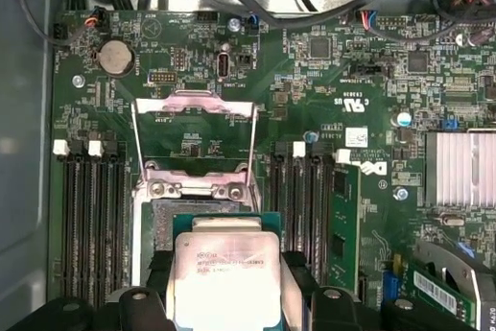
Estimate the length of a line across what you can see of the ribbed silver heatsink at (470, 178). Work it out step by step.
Physical span ≈ 4.0 cm
Opposite edges: (470, 205), (472, 134)
Span in the image = √((472 - 470)² + (205 - 134)²) = 71 px
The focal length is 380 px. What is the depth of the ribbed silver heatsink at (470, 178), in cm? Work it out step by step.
Depth = focal length · physical span / span in the image = 380 · 4.0 / 71 = 21.4 cm
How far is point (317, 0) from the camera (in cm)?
24.2
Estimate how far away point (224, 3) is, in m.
0.244
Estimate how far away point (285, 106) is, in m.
0.228
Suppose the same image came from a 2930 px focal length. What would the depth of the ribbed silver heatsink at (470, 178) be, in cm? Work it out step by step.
Depth = focal length · physical span / span in the image = 2930 · 4.0 / 71 = 165.1 cm
